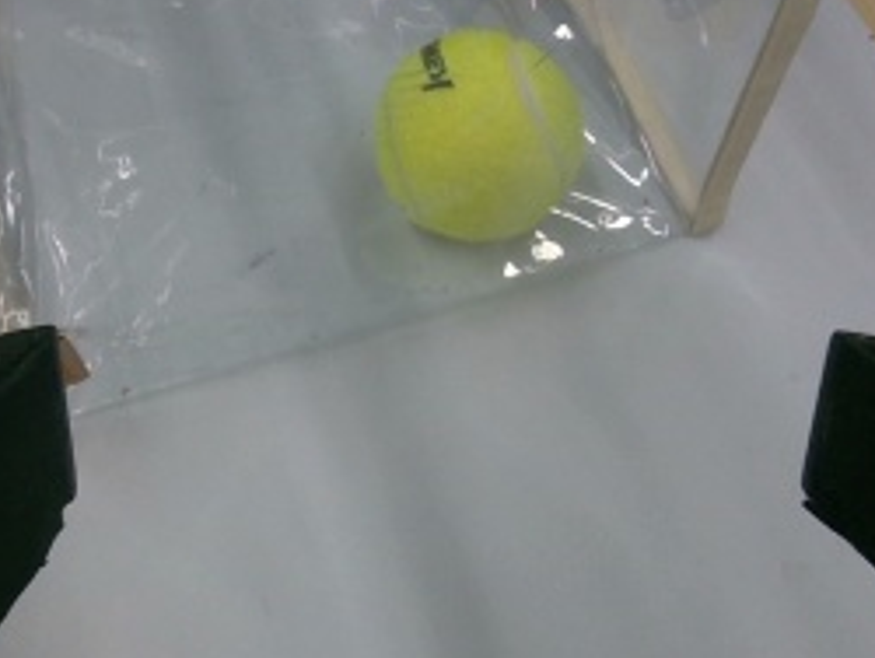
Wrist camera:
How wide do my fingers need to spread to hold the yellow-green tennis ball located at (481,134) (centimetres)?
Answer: 6.2
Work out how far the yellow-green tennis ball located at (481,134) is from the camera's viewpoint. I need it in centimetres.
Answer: 22.0
